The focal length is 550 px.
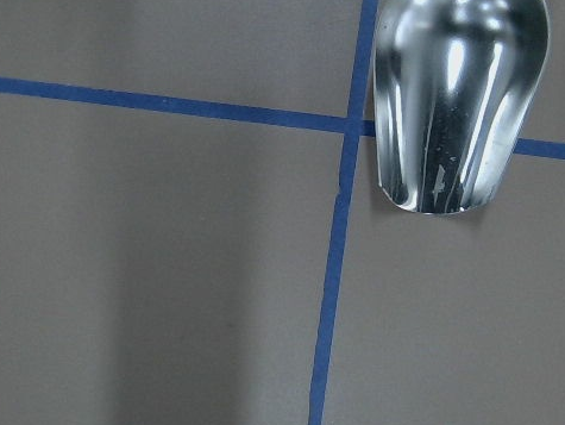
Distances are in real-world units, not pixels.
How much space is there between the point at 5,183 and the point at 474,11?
0.31 meters

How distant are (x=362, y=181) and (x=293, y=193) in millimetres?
45

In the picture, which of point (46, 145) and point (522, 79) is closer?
point (522, 79)

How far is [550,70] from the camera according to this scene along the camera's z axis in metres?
0.35

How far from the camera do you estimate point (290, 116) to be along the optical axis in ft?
1.18

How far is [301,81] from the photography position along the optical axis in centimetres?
35.8

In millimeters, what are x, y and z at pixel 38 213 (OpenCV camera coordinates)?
(-162, 1, 368)

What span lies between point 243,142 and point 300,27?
0.08m

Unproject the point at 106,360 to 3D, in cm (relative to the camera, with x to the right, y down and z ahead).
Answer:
(-11.7, 9.8, 36.5)

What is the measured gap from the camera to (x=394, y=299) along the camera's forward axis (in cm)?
35.4

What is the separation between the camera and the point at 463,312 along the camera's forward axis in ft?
1.15

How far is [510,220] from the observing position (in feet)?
1.15

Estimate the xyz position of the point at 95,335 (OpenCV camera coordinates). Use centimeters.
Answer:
(-12.4, 8.2, 36.6)

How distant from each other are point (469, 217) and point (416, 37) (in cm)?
11.7

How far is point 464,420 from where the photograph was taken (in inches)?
13.84

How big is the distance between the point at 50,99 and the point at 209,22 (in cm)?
11.7

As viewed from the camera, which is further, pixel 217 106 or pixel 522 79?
pixel 217 106

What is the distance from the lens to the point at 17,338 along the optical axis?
369 millimetres

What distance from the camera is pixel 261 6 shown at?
1.180 ft

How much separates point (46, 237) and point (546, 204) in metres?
0.33
